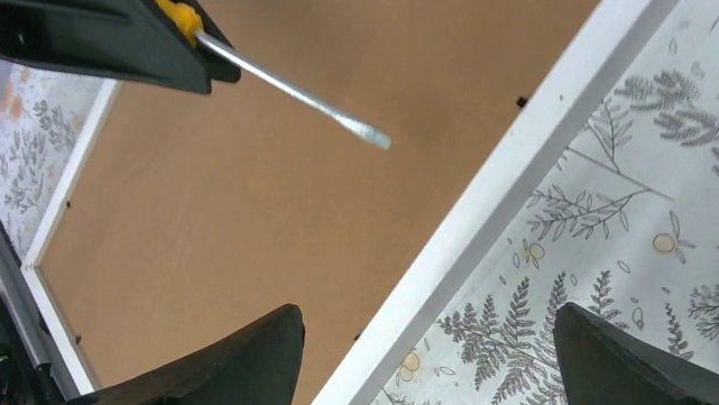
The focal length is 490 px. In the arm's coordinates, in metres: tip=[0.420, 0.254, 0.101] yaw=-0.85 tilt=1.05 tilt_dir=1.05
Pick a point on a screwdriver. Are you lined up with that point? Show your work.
Screwdriver: pixel (180, 12)
Where the gripper would land if it went straight down: (530, 308)
Error right in the picture ≈ -0.104 m
Error up in the picture ≈ 0.121 m
Picture right, in the arm's axes = (cos(yaw), sin(yaw)) = (cos(-0.85), sin(-0.85)) = (0.660, -0.751)
Picture up, in the arm's axes = (-sin(yaw), cos(yaw)) = (0.751, 0.660)
Move = error right × picture right + error up × picture up = -0.104 × (0.660, -0.751) + 0.121 × (0.751, 0.660) = (0.022, 0.158) m
New position = tip + move = (0.420, 0.254) + (0.022, 0.158) = (0.442, 0.412) m
Distance to move = √(0.022² + 0.158²) = 0.160 m
Lined up (within 0.02 m)? 0.160 ≥ 0.02, so no
